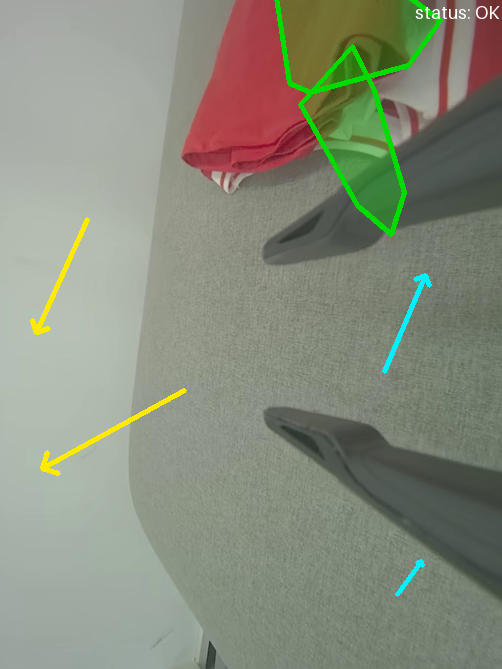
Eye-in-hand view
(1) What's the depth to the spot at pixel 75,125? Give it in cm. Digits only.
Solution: 57.0
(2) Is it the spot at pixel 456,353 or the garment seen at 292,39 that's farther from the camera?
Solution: garment seen at 292,39
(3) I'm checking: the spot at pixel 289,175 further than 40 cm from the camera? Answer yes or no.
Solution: No
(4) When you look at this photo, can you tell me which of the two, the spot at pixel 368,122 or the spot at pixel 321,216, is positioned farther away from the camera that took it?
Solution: spot at pixel 368,122
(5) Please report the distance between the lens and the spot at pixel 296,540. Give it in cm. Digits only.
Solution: 22.6
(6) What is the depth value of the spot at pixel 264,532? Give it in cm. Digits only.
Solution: 25.0
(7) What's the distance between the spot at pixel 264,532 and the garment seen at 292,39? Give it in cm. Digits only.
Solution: 32.3
